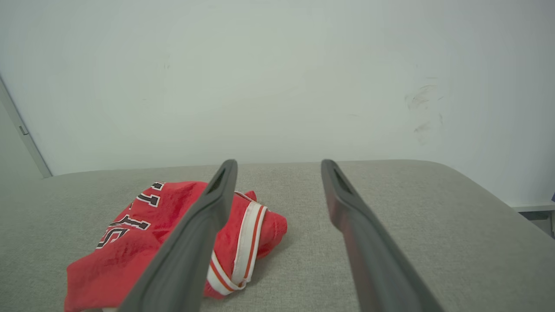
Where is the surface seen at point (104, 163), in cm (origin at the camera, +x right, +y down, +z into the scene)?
(-65.9, 3.7, 79.0)

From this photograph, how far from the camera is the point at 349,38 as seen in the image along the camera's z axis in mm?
562

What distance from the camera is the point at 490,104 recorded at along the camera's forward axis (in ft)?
1.935

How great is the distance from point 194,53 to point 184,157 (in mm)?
346

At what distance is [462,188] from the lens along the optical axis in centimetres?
37.4

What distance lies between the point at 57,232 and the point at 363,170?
569mm

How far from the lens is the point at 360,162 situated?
503 millimetres

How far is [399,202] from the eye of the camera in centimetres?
34.3

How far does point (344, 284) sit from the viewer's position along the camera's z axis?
0.225 meters

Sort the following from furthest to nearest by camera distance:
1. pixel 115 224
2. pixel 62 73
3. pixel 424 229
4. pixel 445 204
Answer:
pixel 62 73
pixel 445 204
pixel 424 229
pixel 115 224

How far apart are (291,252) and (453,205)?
10.98 inches

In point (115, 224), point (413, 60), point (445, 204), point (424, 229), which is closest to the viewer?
point (115, 224)

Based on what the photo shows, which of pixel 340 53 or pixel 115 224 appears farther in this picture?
pixel 340 53

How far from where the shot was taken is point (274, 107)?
649mm

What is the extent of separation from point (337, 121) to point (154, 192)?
53.8 centimetres

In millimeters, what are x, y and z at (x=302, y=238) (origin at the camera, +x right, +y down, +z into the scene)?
(35, 114, 283)

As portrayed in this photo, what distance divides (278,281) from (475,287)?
0.694 ft

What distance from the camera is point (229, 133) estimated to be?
2.276ft

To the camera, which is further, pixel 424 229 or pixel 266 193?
pixel 266 193

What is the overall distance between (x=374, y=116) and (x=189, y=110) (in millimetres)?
578

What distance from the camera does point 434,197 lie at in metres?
0.350

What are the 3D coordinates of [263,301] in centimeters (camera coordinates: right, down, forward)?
(-1.3, 15.4, 21.5)

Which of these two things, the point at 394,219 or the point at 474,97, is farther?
the point at 474,97
